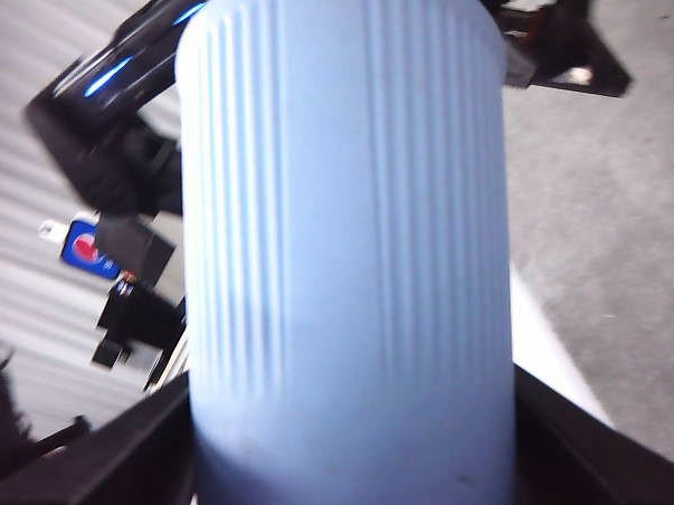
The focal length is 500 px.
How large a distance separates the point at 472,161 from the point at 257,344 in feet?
0.147

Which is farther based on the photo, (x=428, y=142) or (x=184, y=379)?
(x=184, y=379)

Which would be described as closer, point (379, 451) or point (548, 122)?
point (379, 451)

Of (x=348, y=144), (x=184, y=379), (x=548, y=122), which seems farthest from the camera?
(x=548, y=122)

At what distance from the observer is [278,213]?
0.249 ft

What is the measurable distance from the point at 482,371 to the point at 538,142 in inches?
19.86

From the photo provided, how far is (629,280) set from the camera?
355 mm

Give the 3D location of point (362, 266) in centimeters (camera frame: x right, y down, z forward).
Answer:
(0.4, 0.2, 7.4)

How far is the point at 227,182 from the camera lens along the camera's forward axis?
80 millimetres

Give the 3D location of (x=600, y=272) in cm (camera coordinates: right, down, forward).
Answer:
(20.1, 1.5, 38.2)

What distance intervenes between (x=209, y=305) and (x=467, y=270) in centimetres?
4.2

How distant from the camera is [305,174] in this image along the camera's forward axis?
0.246ft

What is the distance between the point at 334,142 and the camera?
7.5 cm

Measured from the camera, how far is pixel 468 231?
0.081m

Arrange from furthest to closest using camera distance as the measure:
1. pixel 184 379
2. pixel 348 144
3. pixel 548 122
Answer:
1. pixel 548 122
2. pixel 184 379
3. pixel 348 144

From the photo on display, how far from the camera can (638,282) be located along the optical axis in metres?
0.348

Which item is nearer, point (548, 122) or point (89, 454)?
point (89, 454)

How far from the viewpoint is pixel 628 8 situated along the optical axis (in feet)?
1.592

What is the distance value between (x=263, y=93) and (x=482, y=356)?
5.5 centimetres

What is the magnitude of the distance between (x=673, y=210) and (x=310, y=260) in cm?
36.3

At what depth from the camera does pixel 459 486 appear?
0.263 ft

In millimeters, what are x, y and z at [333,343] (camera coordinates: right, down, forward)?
(0, 13, 74)

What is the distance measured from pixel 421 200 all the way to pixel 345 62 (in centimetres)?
2.3
